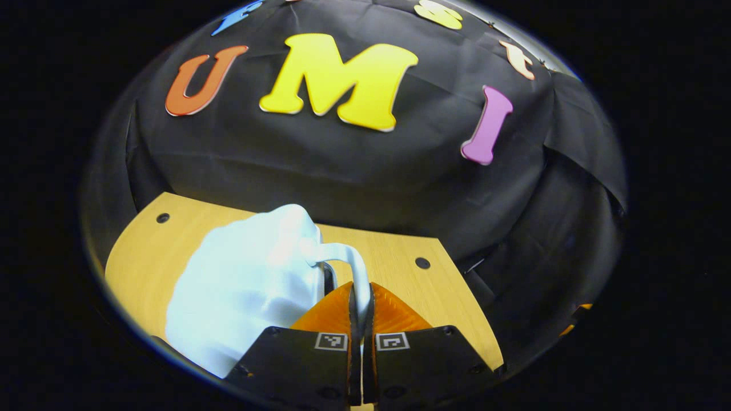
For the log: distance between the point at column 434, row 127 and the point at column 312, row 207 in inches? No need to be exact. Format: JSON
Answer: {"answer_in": 18}
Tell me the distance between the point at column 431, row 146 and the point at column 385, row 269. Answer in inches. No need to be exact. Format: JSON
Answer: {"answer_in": 17}
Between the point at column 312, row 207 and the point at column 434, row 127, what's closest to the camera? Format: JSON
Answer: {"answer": "point at column 434, row 127"}
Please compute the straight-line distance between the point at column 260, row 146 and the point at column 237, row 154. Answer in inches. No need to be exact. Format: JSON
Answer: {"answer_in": 3}
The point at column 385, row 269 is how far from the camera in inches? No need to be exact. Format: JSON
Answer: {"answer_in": 21}
